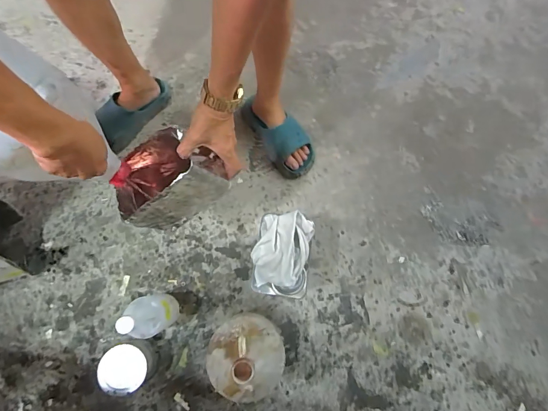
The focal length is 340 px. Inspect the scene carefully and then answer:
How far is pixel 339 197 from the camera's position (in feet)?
3.12

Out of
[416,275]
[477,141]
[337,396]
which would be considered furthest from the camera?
[477,141]

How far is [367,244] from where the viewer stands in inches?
36.31

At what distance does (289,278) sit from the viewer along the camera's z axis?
62.4 centimetres

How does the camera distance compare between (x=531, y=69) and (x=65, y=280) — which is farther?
(x=531, y=69)

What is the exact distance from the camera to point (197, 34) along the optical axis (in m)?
1.06

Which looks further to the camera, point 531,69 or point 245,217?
point 531,69

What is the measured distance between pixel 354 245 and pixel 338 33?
663 millimetres

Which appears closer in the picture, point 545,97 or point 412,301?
point 412,301

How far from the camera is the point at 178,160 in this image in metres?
0.64

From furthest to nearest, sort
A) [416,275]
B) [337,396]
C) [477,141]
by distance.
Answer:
[477,141], [416,275], [337,396]

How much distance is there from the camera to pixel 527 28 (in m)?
1.11

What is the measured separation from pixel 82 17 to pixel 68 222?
48.9 cm

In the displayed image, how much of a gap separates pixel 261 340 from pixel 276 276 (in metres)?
0.14

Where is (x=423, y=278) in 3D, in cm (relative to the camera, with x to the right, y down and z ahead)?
(39.3, 19.1, 90.6)

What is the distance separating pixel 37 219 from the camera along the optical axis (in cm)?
88.0

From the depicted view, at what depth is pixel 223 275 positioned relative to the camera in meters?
0.88

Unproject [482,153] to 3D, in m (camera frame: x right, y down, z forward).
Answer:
(0.620, -0.155, 1.027)

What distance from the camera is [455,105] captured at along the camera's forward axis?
1.03m

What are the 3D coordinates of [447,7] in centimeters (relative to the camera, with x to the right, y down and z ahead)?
(55.0, -62.6, 109.0)

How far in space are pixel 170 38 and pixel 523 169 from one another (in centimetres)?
111.4

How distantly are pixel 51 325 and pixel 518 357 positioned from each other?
45.19 inches

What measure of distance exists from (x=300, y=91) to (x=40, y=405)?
1040 millimetres
